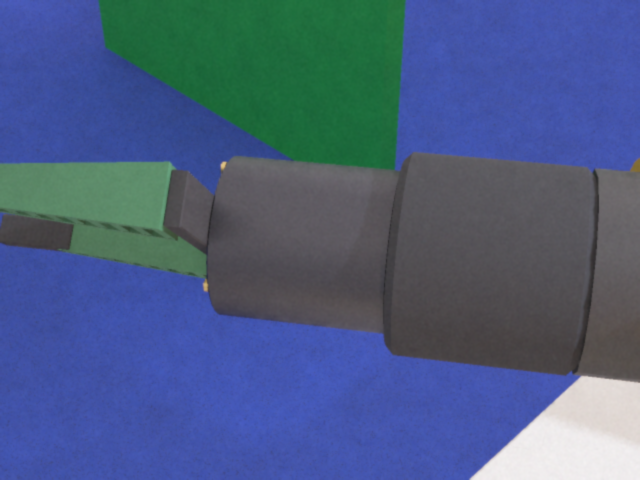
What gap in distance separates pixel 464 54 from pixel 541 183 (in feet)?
6.46

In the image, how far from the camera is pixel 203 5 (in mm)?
1919

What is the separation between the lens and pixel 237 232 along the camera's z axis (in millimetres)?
350

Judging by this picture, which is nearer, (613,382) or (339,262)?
(339,262)

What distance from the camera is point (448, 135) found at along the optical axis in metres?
2.01

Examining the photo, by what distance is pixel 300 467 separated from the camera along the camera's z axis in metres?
1.40

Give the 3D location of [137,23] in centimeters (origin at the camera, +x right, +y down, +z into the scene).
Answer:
(-37.8, -44.9, 212.0)

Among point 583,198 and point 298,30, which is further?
point 298,30

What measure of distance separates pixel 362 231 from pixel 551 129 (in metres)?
1.76

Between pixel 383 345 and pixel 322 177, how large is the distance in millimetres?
1233

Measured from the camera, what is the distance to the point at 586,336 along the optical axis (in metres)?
0.33

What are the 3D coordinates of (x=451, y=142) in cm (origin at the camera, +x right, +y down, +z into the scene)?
(25.7, -19.0, 199.4)

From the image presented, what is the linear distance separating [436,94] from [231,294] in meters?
1.82

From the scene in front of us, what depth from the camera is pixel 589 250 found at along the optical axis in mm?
326

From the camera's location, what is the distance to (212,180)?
1.90 metres

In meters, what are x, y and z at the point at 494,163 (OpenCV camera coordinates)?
(0.060, -0.026, 0.353)

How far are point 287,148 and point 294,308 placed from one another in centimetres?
159.2

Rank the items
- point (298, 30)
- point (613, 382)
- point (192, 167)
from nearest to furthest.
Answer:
point (613, 382) < point (298, 30) < point (192, 167)

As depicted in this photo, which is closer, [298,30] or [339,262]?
[339,262]

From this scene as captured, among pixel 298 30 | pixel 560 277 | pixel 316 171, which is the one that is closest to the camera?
pixel 560 277

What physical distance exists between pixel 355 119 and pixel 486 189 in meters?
1.42

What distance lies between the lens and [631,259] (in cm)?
32.3

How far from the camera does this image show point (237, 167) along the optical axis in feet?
1.19
